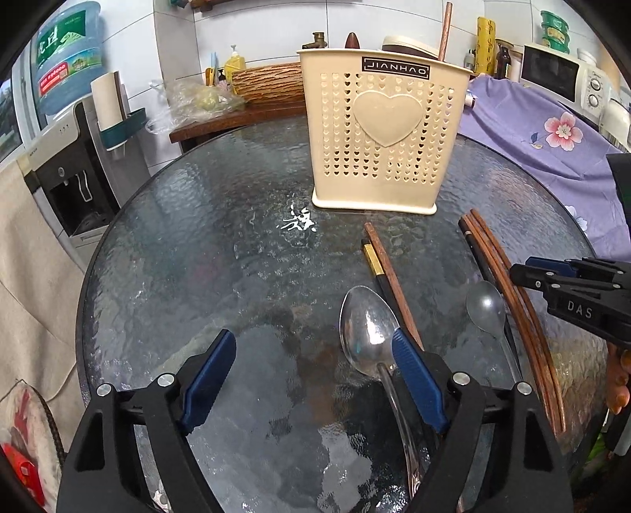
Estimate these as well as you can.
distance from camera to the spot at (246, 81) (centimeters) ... 57.9
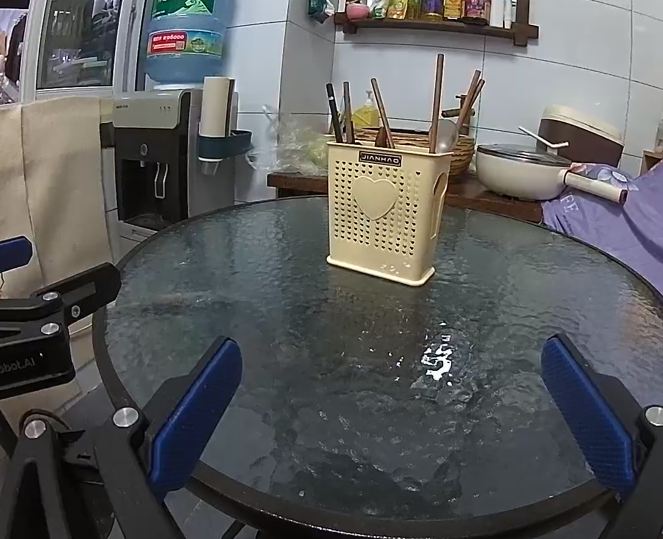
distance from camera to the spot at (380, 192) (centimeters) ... 41.2
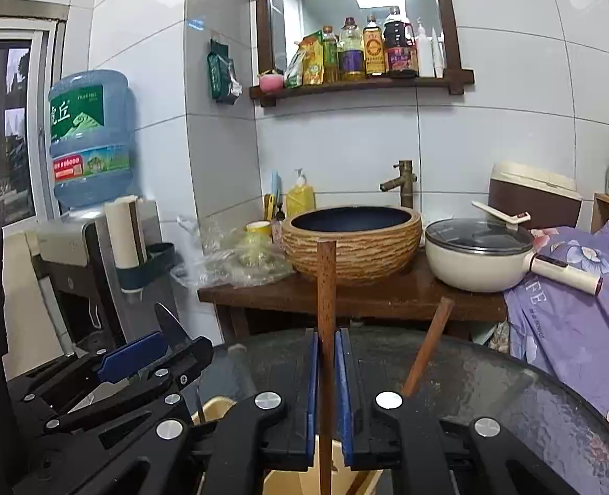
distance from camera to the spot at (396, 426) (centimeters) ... 6.9
